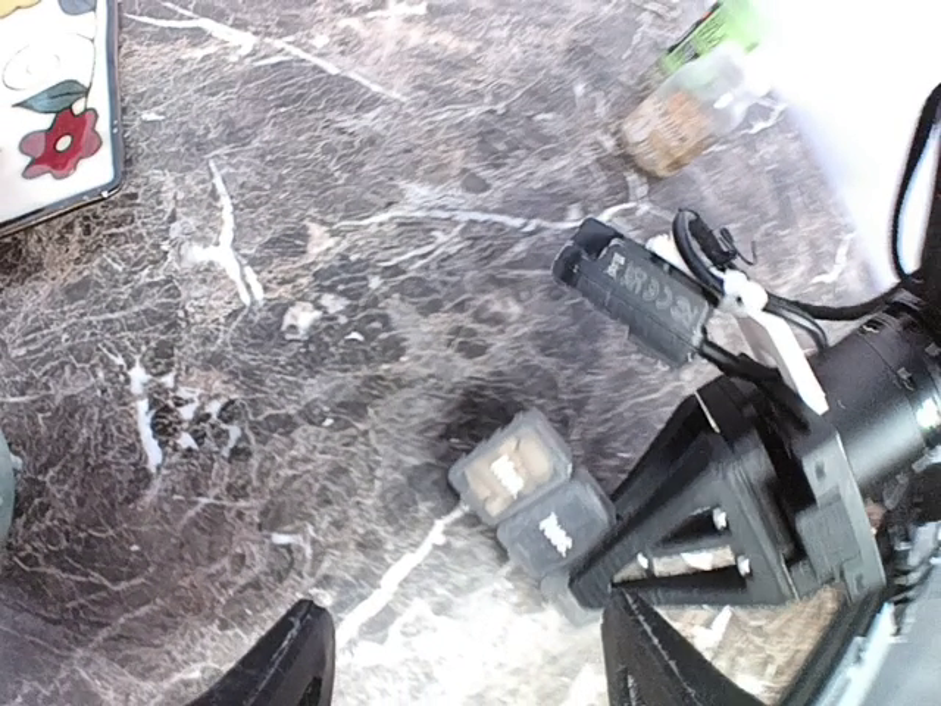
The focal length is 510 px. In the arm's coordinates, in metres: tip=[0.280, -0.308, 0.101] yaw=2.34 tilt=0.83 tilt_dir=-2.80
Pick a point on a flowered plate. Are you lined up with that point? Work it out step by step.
Flowered plate: pixel (61, 109)
Where the gripper would land if it went straight down: (367, 575)
Gap right in the picture ≈ -0.156 m
Gap up in the picture ≈ 0.174 m
Picture right, in the arm's axes = (cos(yaw), sin(yaw)) = (cos(2.34), sin(2.34)) = (-0.696, 0.718)
Picture up, in the arm's axes = (-sin(yaw), cos(yaw)) = (-0.718, -0.696)
Move = gap right * picture right + gap up * picture up = -0.156 * (-0.696, 0.718) + 0.174 * (-0.718, -0.696) = (-0.016, -0.233) m
Target = tip + move = (0.280, -0.308) + (-0.016, -0.233) = (0.264, -0.541) m
Distance to move = sqrt((-0.016)^2 + (-0.233)^2) = 0.234 m
Lined up (within 0.02 m)? 0.234 >= 0.02, so no
